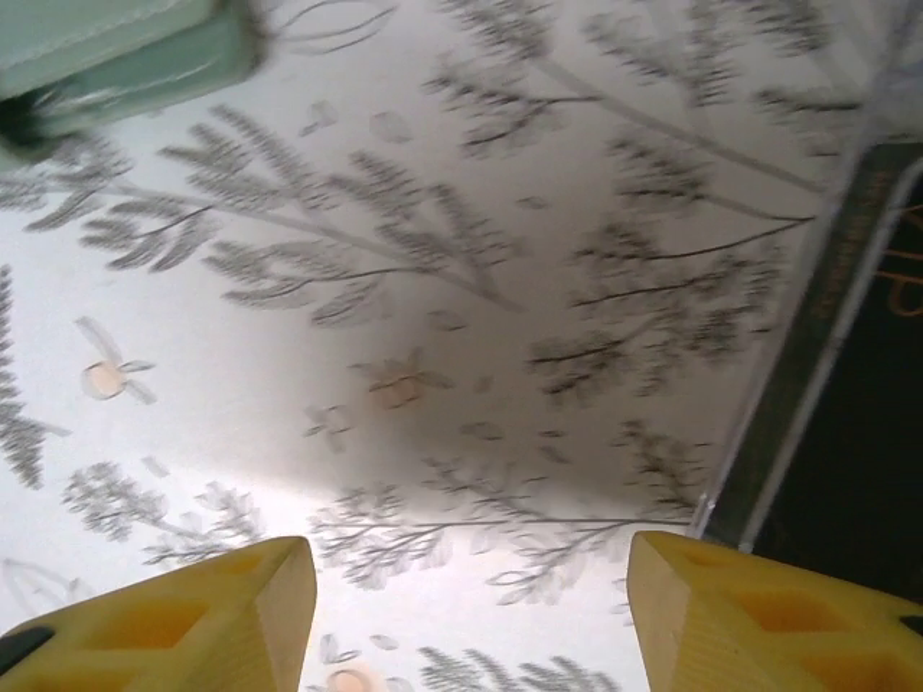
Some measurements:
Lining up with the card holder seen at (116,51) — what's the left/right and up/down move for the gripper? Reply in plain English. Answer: Needs 6.1 centimetres to the left and 7.7 centimetres up to point at the card holder seen at (116,51).
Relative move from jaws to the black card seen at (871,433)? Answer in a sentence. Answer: Move 7.5 centimetres to the right, 1.3 centimetres up and 1.7 centimetres forward.
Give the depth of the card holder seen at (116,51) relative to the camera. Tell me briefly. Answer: Approximately 9.6 centimetres.
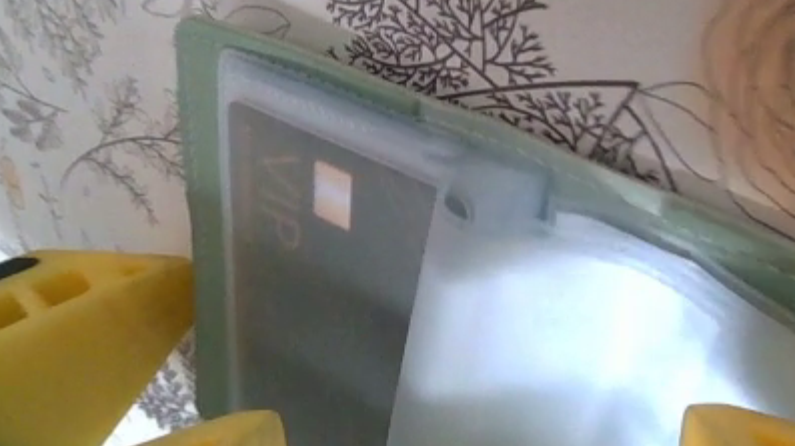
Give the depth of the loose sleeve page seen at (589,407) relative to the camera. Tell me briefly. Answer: Approximately 11.8 centimetres.
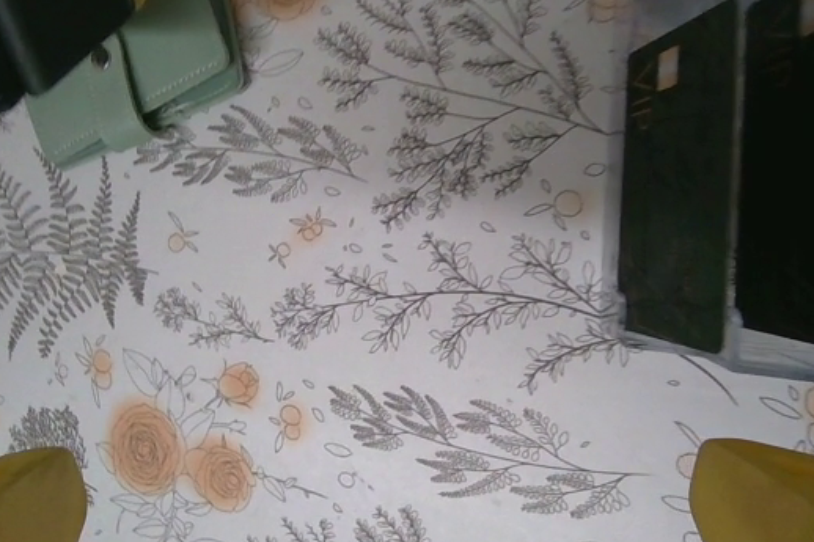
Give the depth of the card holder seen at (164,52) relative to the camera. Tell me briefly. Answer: Approximately 24.1 centimetres.
